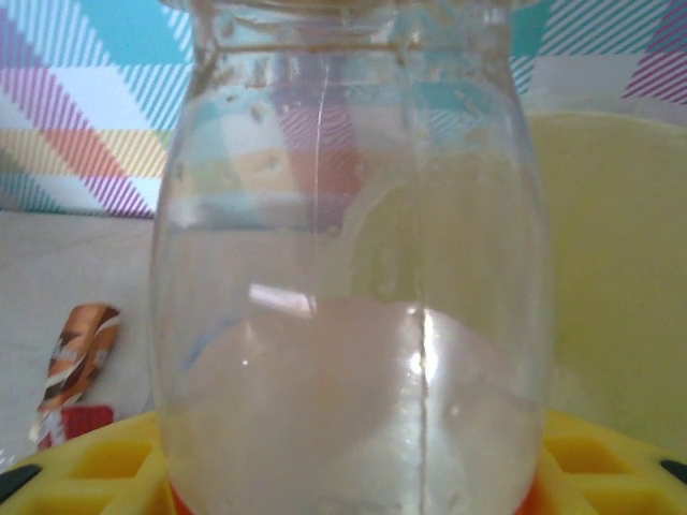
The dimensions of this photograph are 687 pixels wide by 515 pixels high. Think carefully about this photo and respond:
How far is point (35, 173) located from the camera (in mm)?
645

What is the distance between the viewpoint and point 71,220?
2.281 feet

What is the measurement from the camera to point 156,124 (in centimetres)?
52.5

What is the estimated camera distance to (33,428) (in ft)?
1.58

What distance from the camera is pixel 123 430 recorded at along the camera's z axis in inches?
2.84

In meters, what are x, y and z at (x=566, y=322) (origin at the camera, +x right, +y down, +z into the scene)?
(0.226, 0.063, 0.415)

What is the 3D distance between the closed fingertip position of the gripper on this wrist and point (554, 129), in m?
0.26

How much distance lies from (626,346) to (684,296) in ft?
0.28

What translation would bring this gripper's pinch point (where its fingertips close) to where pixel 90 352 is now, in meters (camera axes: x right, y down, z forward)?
(-0.303, 0.079, 0.416)

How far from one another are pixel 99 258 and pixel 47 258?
0.294 feet

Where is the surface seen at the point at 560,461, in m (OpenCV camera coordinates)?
(0.035, 0.032, 0.066)

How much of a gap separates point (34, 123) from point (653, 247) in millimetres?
704

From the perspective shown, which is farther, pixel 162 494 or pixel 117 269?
pixel 117 269

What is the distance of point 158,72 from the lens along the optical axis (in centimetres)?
45.9

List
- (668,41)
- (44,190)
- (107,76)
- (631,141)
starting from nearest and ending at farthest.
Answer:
1. (631,141)
2. (668,41)
3. (107,76)
4. (44,190)

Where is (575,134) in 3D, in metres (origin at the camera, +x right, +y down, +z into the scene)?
(0.156, -0.082, 0.276)

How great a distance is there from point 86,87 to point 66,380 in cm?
34.5

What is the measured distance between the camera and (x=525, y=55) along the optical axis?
15.05 inches

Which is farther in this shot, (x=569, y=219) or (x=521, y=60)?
(x=521, y=60)

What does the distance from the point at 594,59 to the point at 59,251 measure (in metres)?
0.75

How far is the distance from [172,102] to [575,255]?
17.94 inches

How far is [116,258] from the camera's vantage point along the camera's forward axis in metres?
0.64

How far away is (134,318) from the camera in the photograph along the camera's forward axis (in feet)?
1.89

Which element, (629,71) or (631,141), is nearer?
(631,141)

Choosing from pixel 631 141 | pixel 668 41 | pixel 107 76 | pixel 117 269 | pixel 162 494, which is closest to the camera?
pixel 162 494

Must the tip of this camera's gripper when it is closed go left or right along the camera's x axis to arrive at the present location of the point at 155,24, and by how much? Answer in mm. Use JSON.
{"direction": "left", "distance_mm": 182}

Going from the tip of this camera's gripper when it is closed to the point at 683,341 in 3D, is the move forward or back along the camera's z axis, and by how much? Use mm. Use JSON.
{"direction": "forward", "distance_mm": 222}
